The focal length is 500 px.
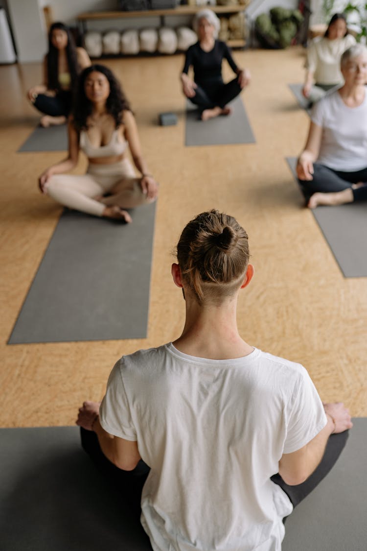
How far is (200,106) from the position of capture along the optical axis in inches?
195

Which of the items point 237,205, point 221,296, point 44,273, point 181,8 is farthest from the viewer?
point 181,8

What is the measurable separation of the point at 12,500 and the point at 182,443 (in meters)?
0.92

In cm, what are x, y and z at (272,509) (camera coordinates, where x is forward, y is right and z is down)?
(123, 22, 57)

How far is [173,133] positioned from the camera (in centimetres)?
462

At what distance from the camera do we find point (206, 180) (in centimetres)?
370

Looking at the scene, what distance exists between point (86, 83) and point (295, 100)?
2.97 meters

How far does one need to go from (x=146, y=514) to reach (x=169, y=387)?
493 millimetres

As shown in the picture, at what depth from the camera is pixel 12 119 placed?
529 cm

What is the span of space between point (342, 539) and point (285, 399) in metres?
0.82

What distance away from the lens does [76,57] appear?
4.53 m

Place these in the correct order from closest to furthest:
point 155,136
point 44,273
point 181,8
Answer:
point 44,273 → point 155,136 → point 181,8

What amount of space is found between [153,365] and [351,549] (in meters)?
0.96

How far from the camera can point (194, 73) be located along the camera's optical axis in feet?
16.4

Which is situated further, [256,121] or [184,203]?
[256,121]

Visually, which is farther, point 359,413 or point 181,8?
point 181,8

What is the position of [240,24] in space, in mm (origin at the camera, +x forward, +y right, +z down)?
(7266, 835, -3640)

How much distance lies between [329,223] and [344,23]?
7.61 feet

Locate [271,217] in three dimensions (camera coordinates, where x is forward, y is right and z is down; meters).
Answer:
(3.18, 0.56, -0.37)

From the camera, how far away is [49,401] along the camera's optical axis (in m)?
2.01

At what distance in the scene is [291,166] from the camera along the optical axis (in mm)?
3838

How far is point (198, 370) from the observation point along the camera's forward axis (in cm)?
98

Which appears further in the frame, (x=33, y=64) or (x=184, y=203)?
(x=33, y=64)
